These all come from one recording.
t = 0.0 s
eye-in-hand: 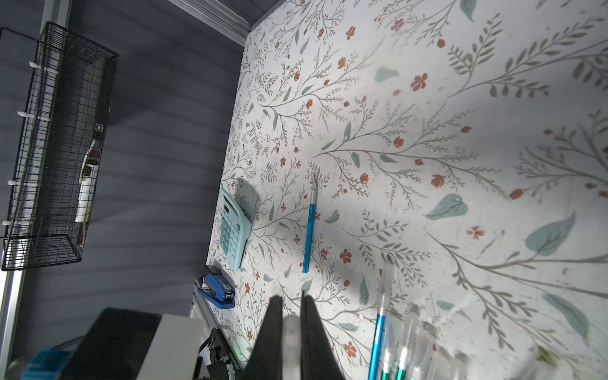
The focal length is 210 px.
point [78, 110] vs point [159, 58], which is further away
point [159, 58]

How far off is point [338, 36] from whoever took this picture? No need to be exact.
about 0.33 m

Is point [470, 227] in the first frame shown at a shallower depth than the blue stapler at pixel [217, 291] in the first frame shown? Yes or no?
yes

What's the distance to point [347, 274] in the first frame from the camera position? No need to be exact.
about 0.26 m

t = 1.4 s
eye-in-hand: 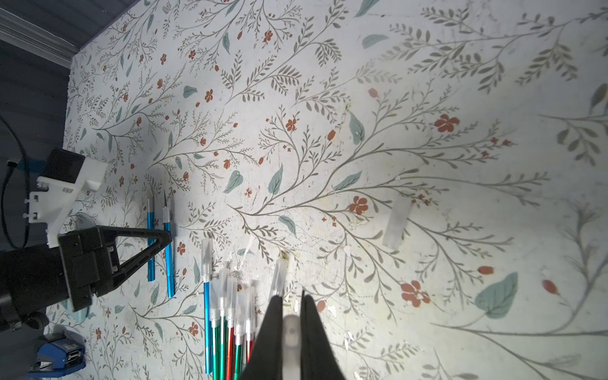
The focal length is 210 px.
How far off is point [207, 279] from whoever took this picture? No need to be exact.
about 0.25 m

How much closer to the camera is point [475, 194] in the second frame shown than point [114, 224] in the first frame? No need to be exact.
0.37 m

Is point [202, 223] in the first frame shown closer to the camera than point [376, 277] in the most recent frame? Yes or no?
no

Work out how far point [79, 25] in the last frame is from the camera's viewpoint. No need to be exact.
about 0.53 m

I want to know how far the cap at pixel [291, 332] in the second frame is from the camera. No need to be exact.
about 0.07 m

